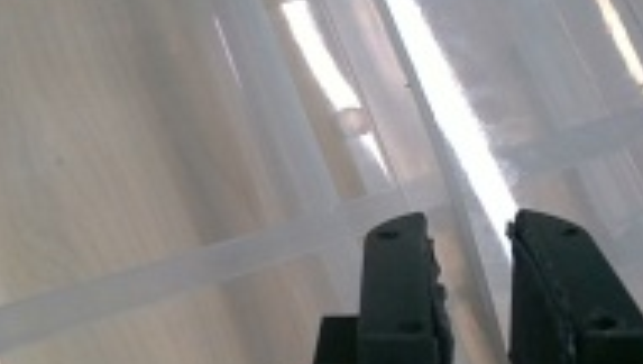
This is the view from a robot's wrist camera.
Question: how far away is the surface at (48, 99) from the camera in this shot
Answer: About 30.2 centimetres

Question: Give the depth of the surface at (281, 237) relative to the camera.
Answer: About 29.1 centimetres

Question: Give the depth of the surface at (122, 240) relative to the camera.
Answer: About 28.4 centimetres

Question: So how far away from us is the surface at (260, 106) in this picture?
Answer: About 31.1 centimetres

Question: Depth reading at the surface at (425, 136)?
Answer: About 31.2 centimetres

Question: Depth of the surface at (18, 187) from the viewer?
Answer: About 28.8 centimetres

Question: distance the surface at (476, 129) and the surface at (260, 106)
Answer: About 9.3 centimetres

